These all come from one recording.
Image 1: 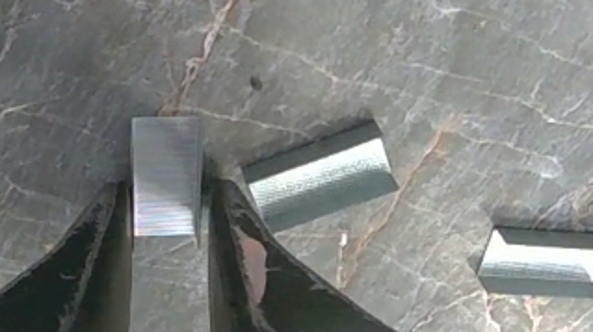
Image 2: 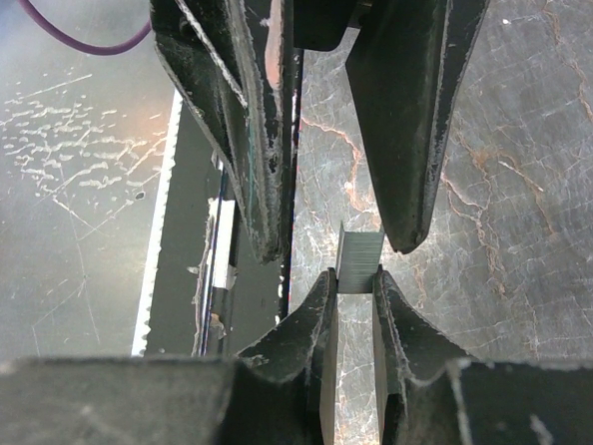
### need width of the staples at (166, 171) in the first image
13 mm

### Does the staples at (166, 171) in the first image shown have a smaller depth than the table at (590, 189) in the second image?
Yes

